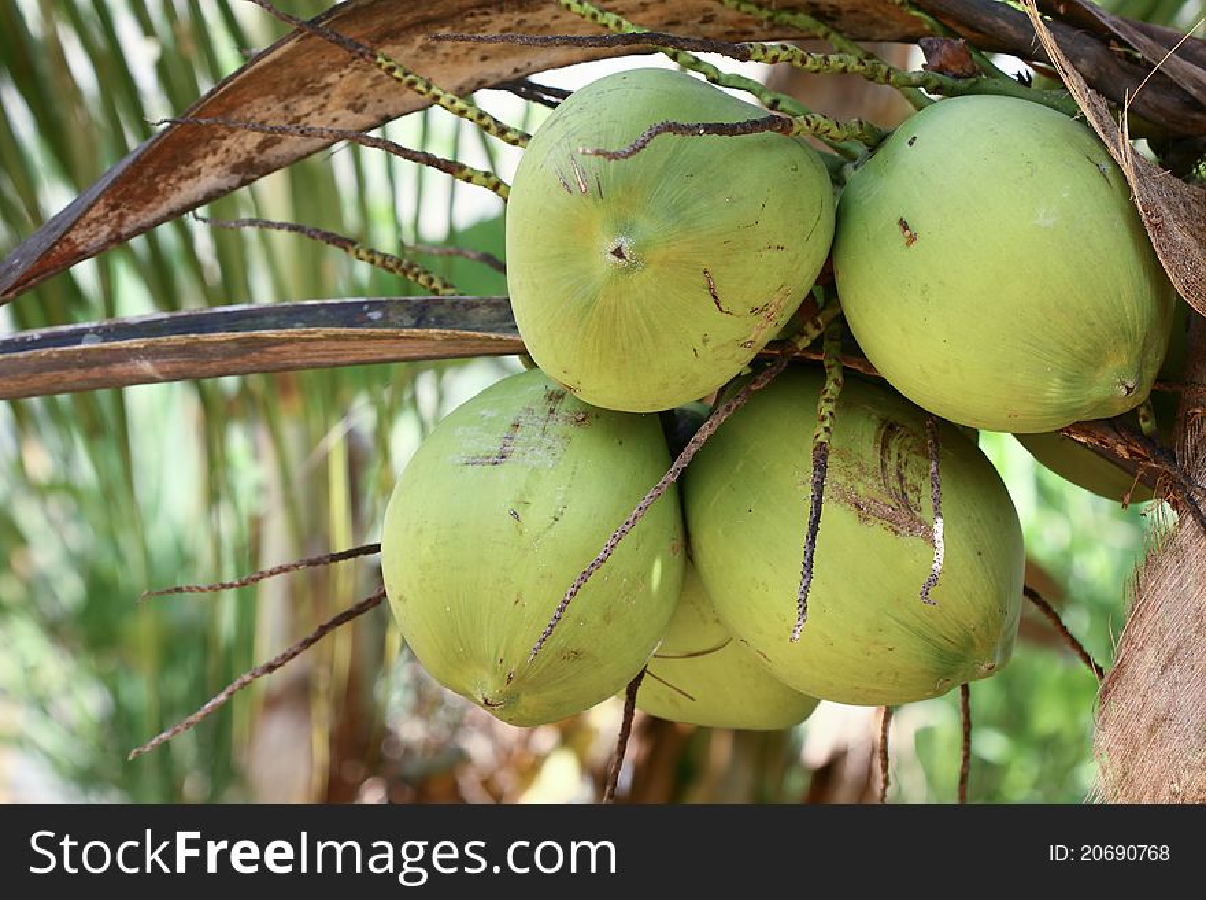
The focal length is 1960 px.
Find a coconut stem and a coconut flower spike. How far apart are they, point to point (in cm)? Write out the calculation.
Coconut stem: pixel (798, 60), depth ≈ 108.4 cm
Coconut flower spike: pixel (821, 463), depth ≈ 109.8 cm
Offset in the image plane ≈ 22.3 cm
Depth offset = 109.8 − 108.4 = 1.4 cm
Straight-line distance = √(offset in the image plane² + depth offset²) = √(22.3² + 1.4²) = 22.3 cm
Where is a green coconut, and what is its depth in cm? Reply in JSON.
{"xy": [532, 551], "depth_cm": 114.2}
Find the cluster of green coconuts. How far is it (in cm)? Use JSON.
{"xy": [679, 322], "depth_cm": 107.4}
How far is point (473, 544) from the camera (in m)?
1.147
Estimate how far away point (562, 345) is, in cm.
109.7
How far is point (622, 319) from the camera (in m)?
1.074
